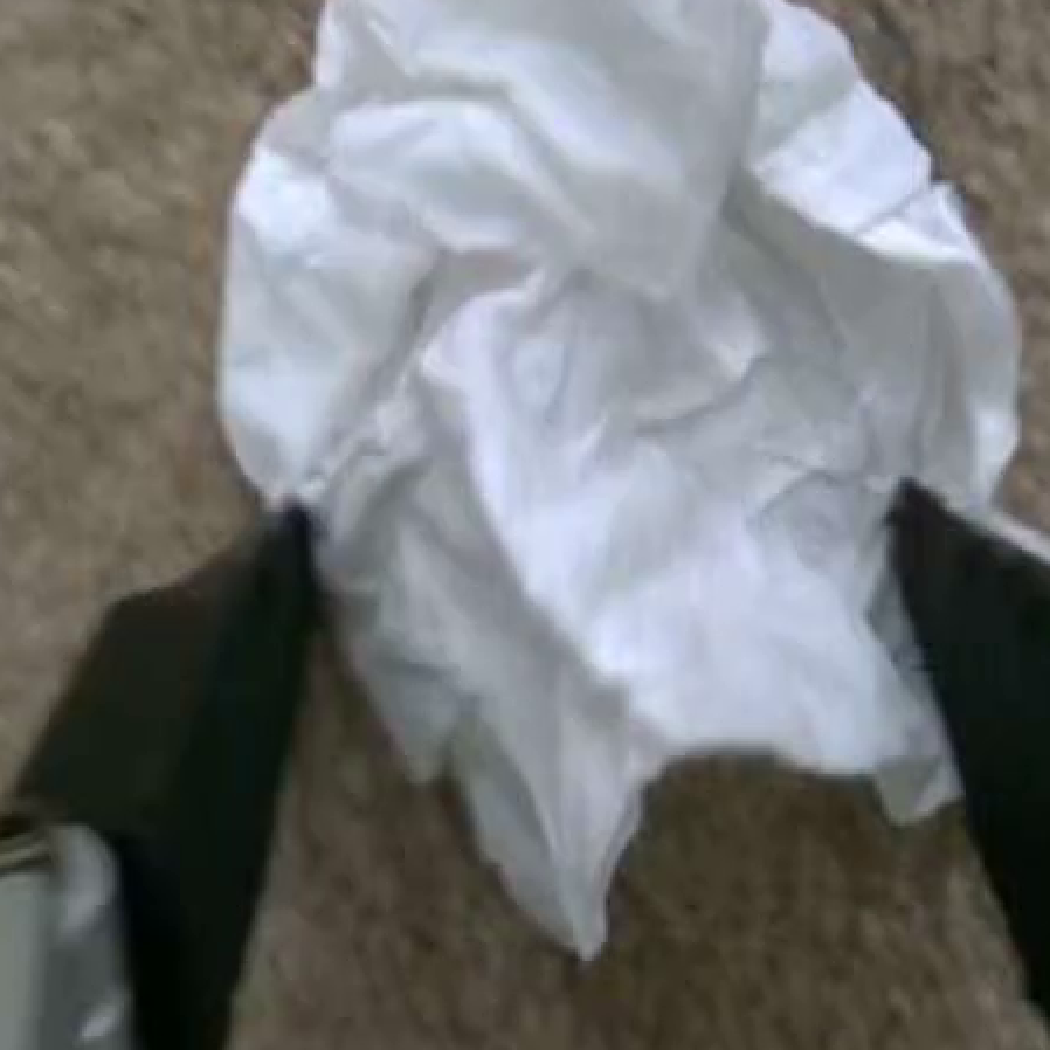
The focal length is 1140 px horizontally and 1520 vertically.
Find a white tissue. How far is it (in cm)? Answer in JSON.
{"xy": [613, 302], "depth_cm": 11.5}
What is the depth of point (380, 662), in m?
0.12
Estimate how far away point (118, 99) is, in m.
0.14
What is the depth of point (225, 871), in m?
0.10
